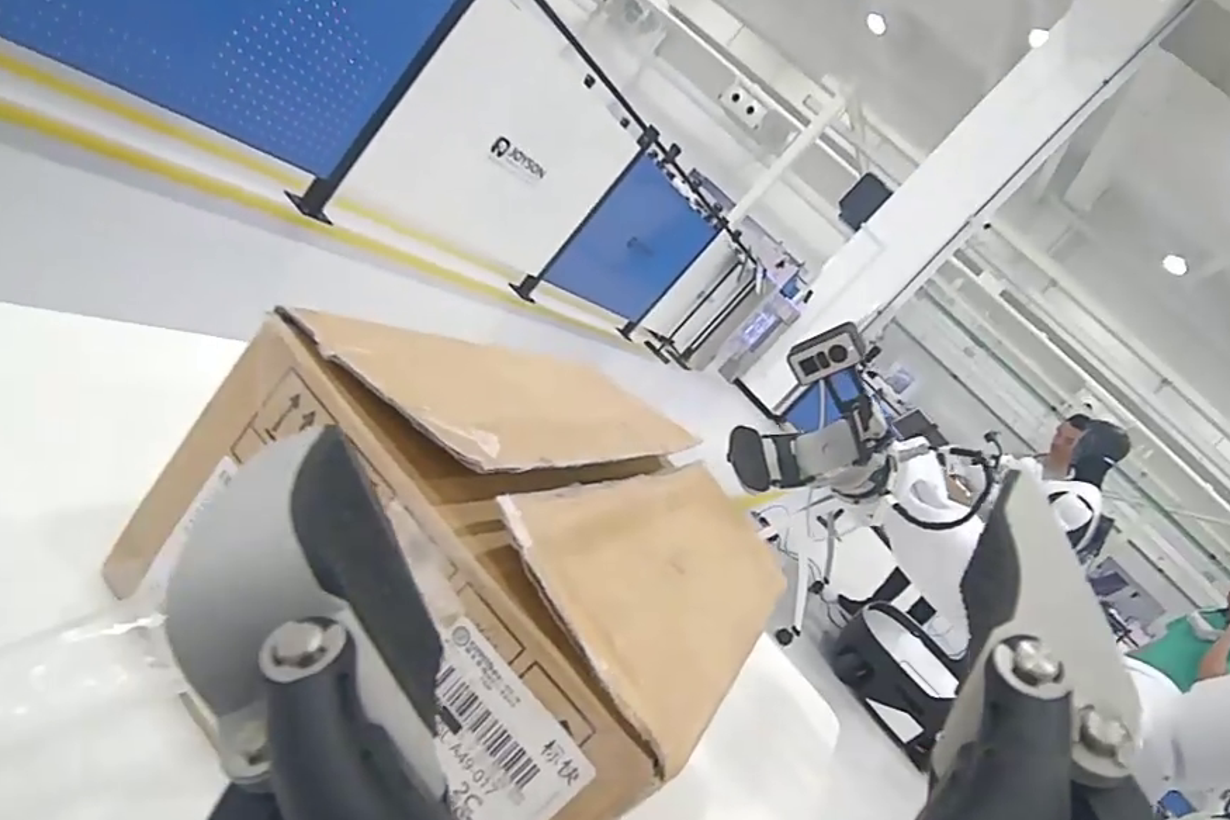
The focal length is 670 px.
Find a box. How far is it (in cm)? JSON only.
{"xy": [600, 594], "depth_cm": 27.5}
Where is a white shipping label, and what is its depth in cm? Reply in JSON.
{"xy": [513, 764], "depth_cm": 24.4}
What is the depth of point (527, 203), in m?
3.181
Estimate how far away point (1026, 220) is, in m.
6.215
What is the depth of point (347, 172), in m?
2.425
